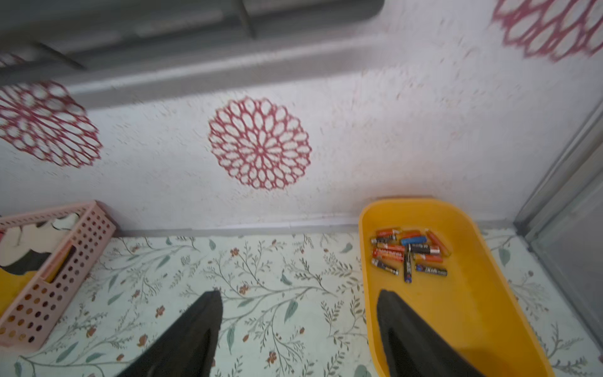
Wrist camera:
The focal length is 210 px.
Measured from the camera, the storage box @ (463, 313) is 295 mm away.
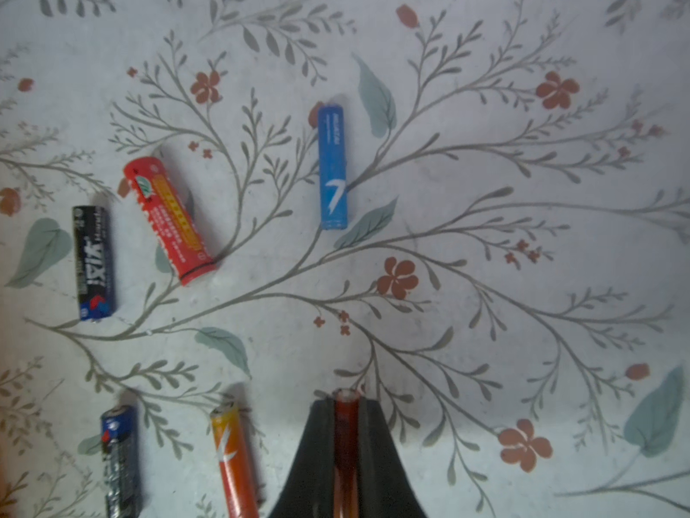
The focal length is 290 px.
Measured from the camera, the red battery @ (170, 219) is 107 mm away.
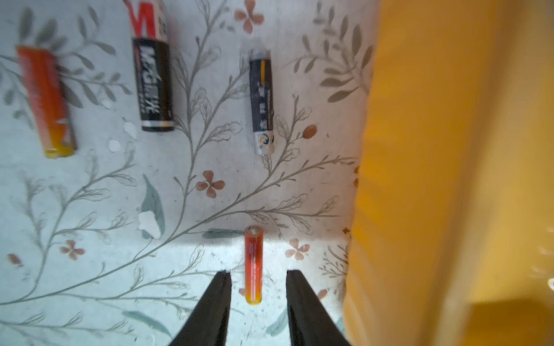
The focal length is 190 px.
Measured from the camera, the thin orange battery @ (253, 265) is 108 mm away.
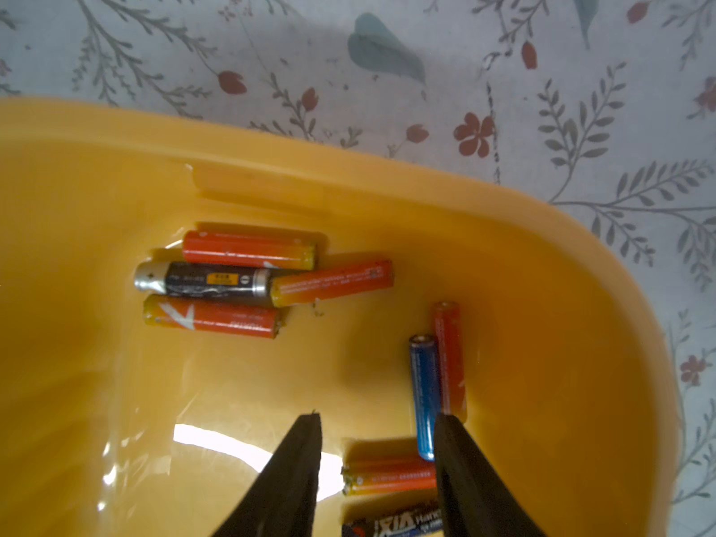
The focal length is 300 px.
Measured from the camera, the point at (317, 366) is 118 mm away.
